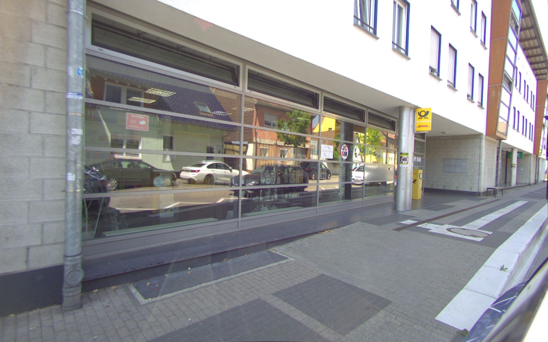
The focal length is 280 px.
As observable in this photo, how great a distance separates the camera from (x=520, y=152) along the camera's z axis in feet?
79.6

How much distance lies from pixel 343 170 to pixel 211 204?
174 inches

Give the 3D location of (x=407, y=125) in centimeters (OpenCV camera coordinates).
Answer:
(402, -119, 834)

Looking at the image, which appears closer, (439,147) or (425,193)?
(425,193)

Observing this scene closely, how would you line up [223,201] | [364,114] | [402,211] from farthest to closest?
[364,114] → [402,211] → [223,201]

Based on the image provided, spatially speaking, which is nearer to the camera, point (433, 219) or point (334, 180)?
point (433, 219)

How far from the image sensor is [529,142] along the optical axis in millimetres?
24236

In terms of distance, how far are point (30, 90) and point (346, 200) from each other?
7.50 m

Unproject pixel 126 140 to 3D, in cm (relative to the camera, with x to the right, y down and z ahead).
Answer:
(-411, -74, 811)

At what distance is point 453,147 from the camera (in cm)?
1493

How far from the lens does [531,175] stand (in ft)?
89.9

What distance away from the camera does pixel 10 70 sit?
2.47 meters

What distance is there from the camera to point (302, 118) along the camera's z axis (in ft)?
33.8

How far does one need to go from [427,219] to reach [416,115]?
3.18m

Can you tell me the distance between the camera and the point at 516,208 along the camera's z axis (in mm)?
9616

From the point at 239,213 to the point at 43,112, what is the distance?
17.7 ft

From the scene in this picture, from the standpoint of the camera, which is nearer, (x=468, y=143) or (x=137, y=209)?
(x=137, y=209)

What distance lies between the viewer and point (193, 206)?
9.02 m

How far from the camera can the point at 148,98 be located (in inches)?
293

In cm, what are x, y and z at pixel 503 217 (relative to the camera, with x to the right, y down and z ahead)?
(623, 129, 756)

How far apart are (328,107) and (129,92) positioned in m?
5.20

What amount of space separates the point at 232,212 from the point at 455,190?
12857 millimetres

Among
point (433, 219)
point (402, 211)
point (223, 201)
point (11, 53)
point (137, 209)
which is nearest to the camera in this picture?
point (11, 53)
